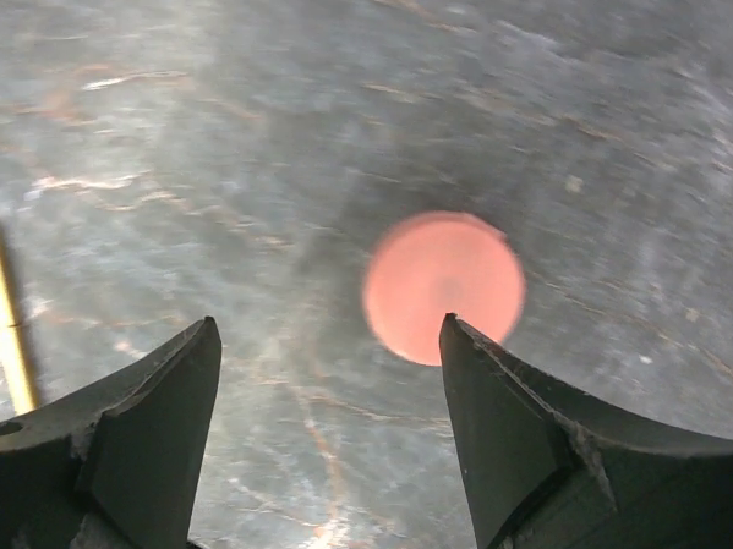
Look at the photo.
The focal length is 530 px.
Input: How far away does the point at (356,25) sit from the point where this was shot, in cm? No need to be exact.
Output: about 17 cm
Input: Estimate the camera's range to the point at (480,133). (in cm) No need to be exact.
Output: about 18 cm
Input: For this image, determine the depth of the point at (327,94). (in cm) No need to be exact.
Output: about 18 cm
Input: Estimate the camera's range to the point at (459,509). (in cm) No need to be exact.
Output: about 24 cm
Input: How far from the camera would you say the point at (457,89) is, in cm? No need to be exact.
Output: about 18 cm
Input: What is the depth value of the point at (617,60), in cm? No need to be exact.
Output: about 18 cm
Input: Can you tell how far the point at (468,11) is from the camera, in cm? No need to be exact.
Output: about 17 cm
